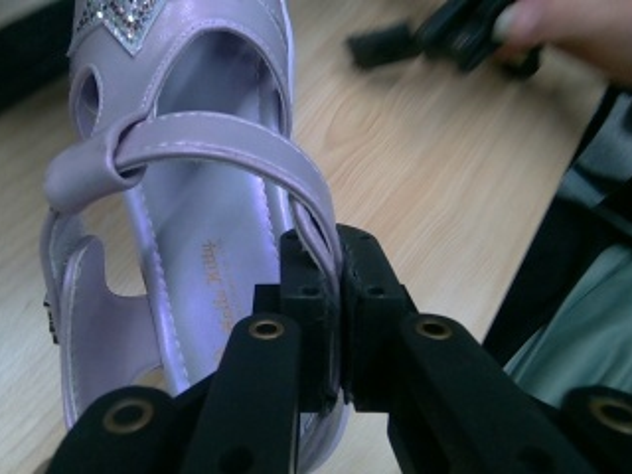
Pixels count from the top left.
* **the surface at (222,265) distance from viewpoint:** 5 inches
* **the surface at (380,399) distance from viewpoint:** 3 inches
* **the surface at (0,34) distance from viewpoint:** 7 inches
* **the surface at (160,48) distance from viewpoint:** 3 inches
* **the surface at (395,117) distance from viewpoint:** 10 inches
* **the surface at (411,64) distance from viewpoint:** 11 inches
